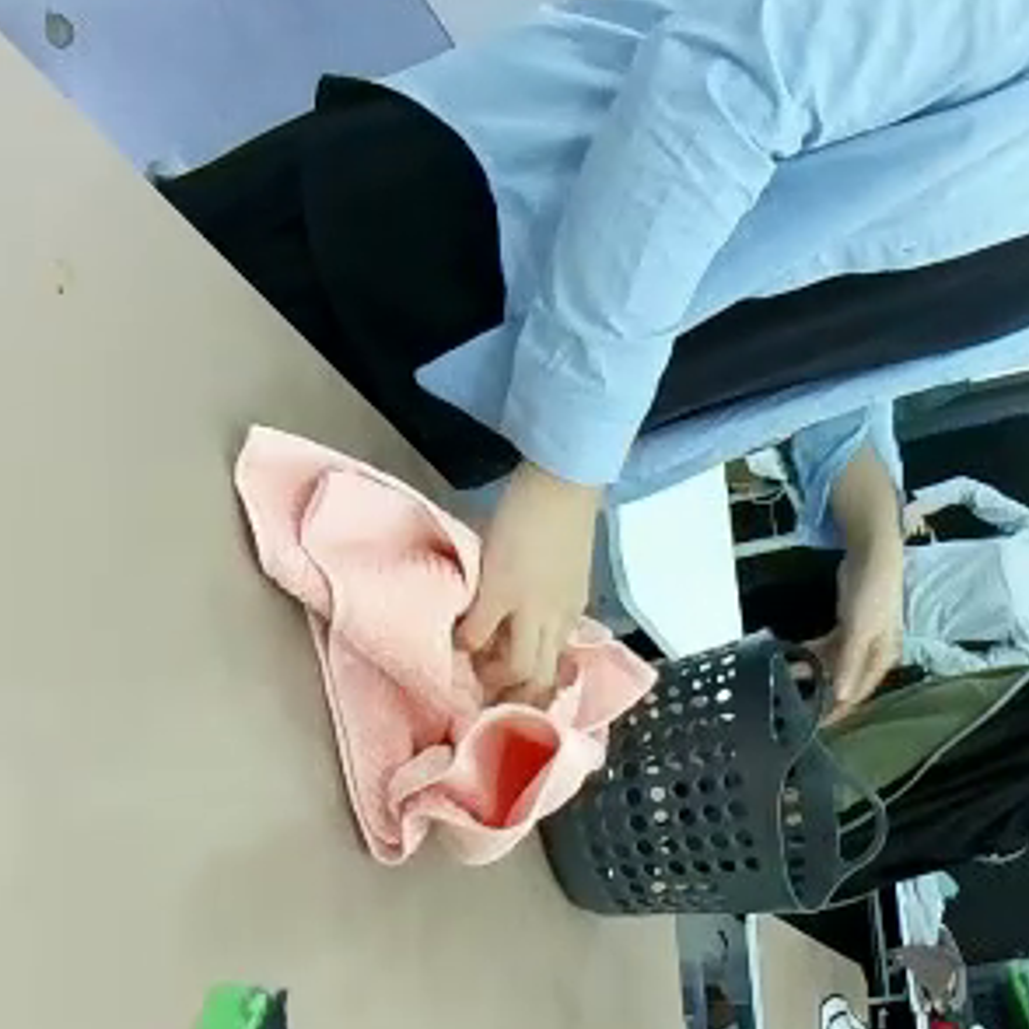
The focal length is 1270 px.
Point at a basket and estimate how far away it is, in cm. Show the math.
Pixel: (708, 806)
Opposite edges: (714, 652), (714, 911)
Size in pixels = 911 - 652 = 259 px
True size ≈ 20.5 cm
Distance from the camera = focal length · true size / size in pixels = 1270 · 20.5 / 259 = 100.5 cm
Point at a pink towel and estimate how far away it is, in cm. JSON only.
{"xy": [383, 568], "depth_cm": 75.2}
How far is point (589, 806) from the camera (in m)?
0.99
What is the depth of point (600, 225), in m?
0.71
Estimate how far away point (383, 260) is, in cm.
82.1
